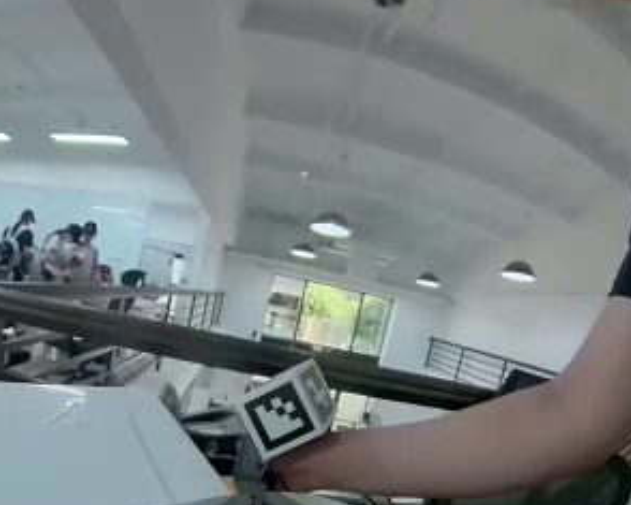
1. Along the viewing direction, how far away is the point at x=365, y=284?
19.1 feet
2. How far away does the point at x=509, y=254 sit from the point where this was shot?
17.5 feet
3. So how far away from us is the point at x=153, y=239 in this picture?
15.5 feet
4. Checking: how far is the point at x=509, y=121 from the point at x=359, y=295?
11.5 feet
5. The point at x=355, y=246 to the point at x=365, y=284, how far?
2.3 feet
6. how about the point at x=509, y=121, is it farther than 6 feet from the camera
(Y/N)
Y
